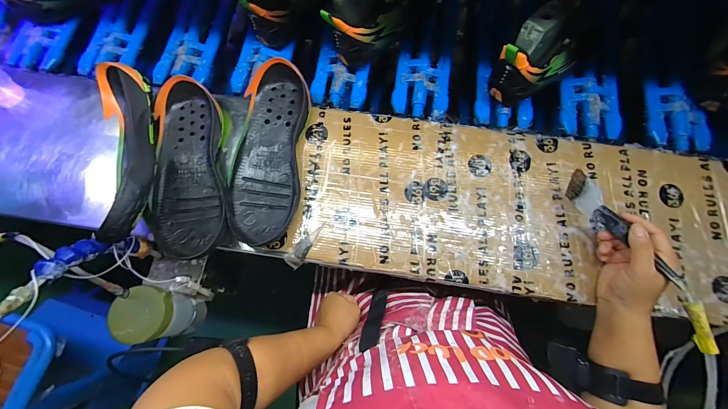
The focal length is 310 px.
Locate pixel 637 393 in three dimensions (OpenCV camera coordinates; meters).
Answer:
(0.309, 0.214, 0.353)

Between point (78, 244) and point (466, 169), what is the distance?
502mm

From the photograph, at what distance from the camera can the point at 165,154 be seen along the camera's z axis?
45.2cm

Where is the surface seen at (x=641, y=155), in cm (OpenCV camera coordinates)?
(42.4, -7.5, 47.8)

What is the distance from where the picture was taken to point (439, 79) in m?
0.546

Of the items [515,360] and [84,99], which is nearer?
[515,360]

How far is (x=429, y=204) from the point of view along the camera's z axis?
0.448 m

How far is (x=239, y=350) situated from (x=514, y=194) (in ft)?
1.338

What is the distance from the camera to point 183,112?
1.541ft

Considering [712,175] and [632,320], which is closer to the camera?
[632,320]

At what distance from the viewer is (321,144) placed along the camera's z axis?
47.2 cm

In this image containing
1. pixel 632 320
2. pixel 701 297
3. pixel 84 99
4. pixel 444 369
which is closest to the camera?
pixel 444 369

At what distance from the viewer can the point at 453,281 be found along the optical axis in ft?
1.388

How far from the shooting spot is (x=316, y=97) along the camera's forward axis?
0.537m

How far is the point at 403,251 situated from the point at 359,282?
152mm

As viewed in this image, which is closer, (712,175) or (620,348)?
(620,348)

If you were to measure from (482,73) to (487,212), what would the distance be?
10.63 inches

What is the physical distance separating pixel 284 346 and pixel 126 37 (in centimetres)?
63.6

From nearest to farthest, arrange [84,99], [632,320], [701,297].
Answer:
[632,320] < [701,297] < [84,99]

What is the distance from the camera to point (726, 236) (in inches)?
17.98

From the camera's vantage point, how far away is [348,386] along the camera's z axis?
25.4 centimetres

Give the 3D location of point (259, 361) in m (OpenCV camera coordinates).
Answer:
(-0.112, 0.169, 0.335)

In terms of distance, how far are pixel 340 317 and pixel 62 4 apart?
2.482ft
